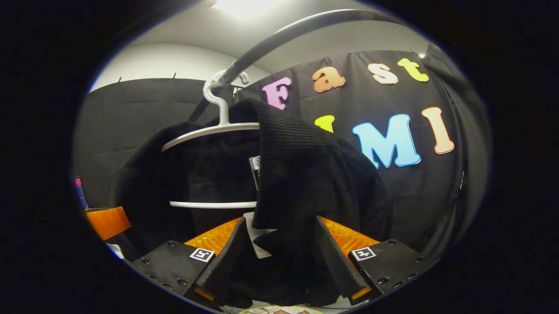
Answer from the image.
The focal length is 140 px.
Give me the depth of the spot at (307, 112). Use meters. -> Roughly 0.891m from the viewpoint.
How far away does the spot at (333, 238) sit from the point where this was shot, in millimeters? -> About 95mm from the camera.
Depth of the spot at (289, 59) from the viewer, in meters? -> 2.052m or so.
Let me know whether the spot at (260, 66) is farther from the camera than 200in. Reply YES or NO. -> NO
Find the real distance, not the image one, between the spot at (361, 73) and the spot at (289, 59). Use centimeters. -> Straight line: 217.2cm.
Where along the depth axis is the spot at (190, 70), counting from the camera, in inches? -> About 39.7in from the camera.
